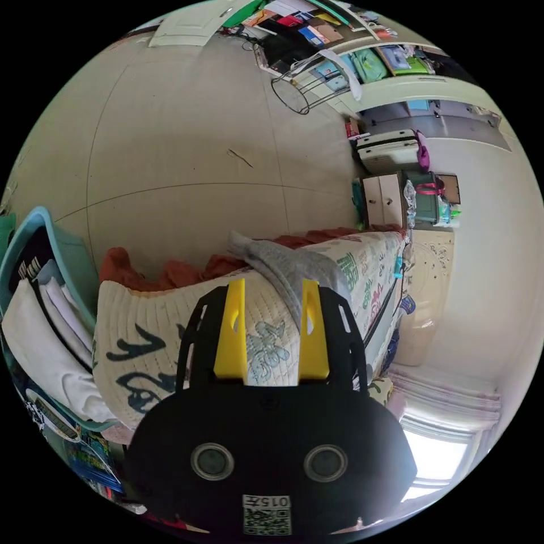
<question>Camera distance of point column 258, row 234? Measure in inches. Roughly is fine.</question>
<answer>32 inches</answer>
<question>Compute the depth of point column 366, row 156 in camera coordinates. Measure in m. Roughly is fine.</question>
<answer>1.55 meters</answer>
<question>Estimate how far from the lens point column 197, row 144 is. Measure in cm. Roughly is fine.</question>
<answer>54 centimeters</answer>
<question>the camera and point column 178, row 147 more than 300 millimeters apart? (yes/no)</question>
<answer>yes</answer>
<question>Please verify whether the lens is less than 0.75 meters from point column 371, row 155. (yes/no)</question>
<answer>no</answer>
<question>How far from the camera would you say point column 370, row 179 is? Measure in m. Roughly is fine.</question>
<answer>1.58 meters</answer>
